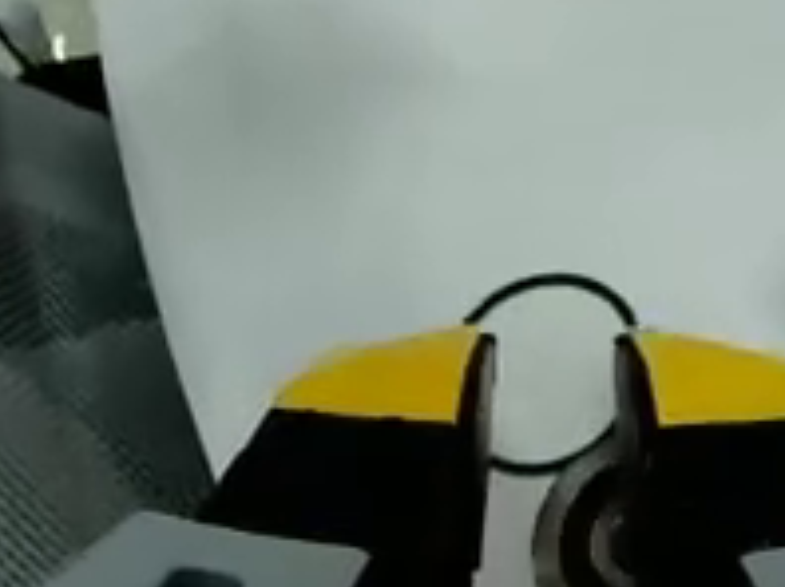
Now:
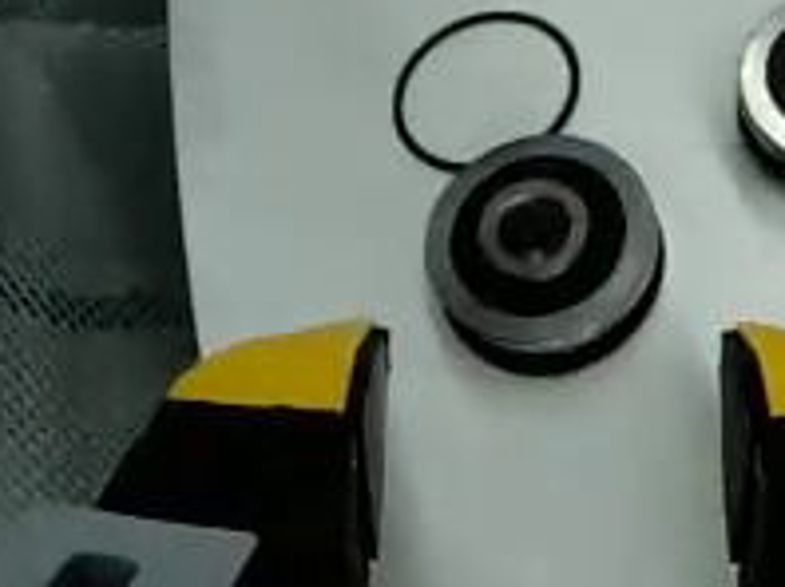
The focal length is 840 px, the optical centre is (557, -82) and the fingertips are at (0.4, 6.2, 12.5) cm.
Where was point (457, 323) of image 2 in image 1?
out of view
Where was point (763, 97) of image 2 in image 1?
out of view
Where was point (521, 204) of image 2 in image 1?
[623, 522]
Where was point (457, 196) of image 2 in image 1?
[559, 514]
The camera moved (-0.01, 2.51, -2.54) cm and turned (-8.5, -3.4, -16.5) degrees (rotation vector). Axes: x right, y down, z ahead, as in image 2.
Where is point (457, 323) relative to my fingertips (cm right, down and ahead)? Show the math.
Same point in image 1: out of view, so can't triangulate
Depth by eye ~ 13.8 cm
Right of the camera ~ -1.8 cm
Down from the camera ~ 7.3 cm
From the fingertips = (right, down, depth) - fingertips = (-1.8, 7.3, 13.8) - (0.4, 6.2, 12.5) = (-2.2, 1.1, 1.3) cm
Would the fingertips close on that exact spot? maybe
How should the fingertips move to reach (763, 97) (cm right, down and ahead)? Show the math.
Same point in image 1: out of view, so can't triangulate
Depth by eye ~ 15.1 cm
Right of the camera = (x - centre x) * depth / focal length = (763 - 557) * 15.1 / 840 = 3.7 cm
Down from the camera = (y - centre y) * depth / focal length = (97 - (-82)) * 15.1 / 840 = 3.2 cm
From the fingertips = (right, down, depth) - fingertips = (3.7, 3.2, 15.1) - (0.4, 6.2, 12.5) = (3.3, -3.0, 2.6) cm
Would the fingertips close on that exact spot? no
